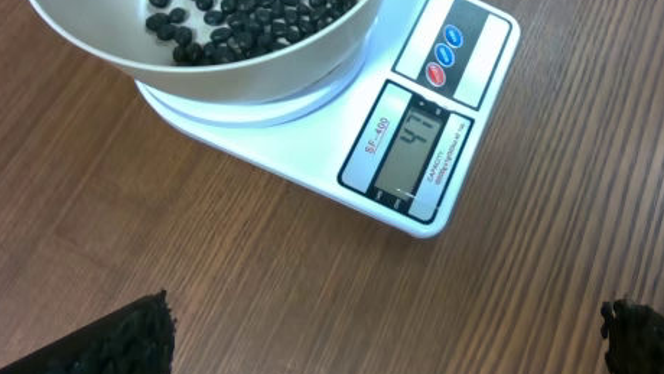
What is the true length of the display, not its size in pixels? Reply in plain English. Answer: Lengthwise, the display comes in at around 5.1cm.
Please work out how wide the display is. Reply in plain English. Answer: Measured across, the display comes to 2.0cm.
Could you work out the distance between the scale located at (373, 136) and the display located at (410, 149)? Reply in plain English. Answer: distance from the scale located at (373, 136) to the display located at (410, 149) is roughly 2.2cm
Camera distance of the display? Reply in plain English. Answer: In this image, the depth of the display is roughly 25.8cm.
